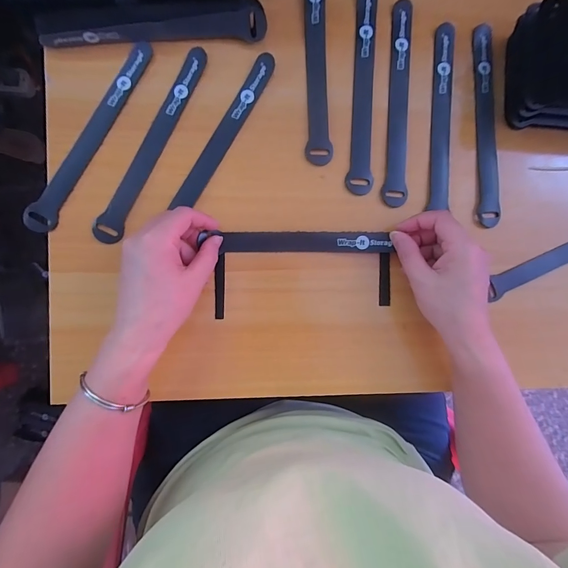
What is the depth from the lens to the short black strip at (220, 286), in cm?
32.7
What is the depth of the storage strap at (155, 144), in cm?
32.6
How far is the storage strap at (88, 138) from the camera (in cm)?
32.3
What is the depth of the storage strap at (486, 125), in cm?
34.3
